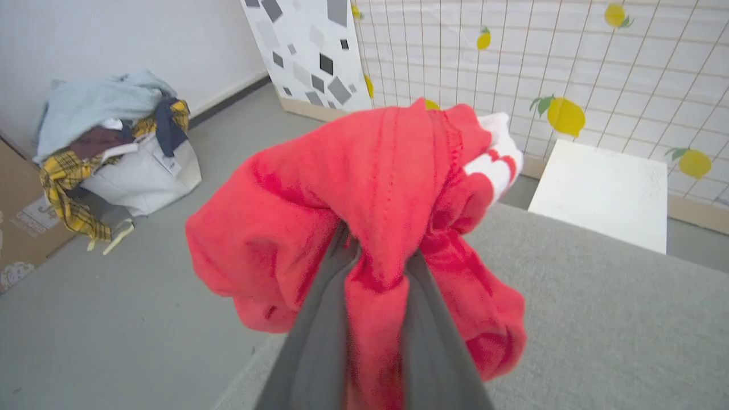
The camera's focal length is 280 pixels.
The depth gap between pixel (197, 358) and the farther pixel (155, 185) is 35 centimetres.
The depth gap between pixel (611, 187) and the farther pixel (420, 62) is 22 centimetres.
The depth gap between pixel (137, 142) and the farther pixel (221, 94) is 62 centimetres.
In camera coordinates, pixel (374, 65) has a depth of 87 centimetres.
